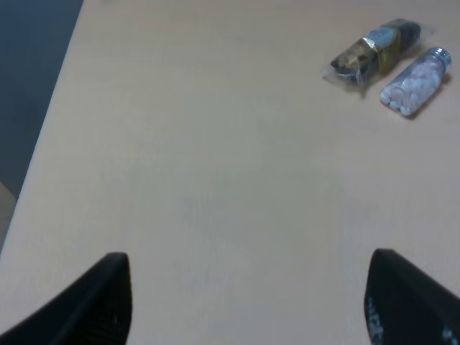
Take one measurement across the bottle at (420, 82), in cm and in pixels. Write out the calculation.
Real size: about 4.3 cm
Edge pixels: (406, 68), (432, 94)
Size in pixels = sqrt((432 - 406)^2 + (94 - 68)^2) = 37 px
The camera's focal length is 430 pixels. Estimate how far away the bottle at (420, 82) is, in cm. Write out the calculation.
Depth = focal length * real size / size in pixels = 430 * 4.3 / 37 = 50.0 cm
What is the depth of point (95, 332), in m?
0.097
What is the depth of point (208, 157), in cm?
47.3
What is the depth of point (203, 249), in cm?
40.1
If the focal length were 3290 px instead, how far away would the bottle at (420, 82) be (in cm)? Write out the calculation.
Depth = focal length * real size / size in pixels = 3290 * 4.3 / 37 = 382.4 cm
